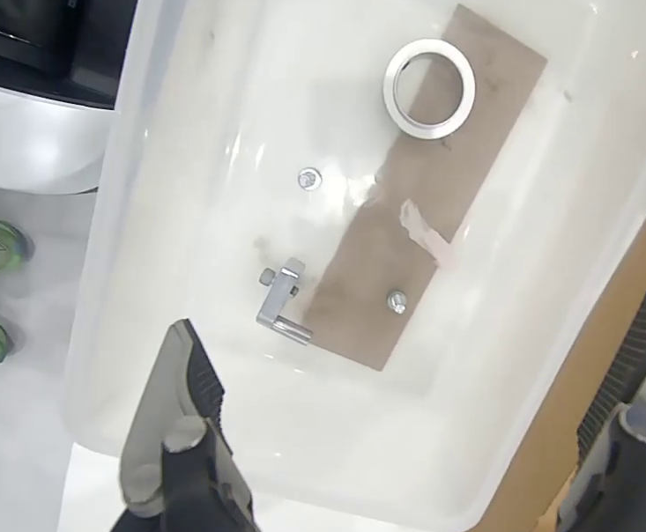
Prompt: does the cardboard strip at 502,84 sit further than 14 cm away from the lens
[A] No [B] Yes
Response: B

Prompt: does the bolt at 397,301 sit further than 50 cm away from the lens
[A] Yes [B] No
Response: B

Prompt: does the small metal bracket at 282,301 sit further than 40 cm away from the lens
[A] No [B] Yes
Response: A

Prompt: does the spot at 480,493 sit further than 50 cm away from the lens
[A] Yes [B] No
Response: B

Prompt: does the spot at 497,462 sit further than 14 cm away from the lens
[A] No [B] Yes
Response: B

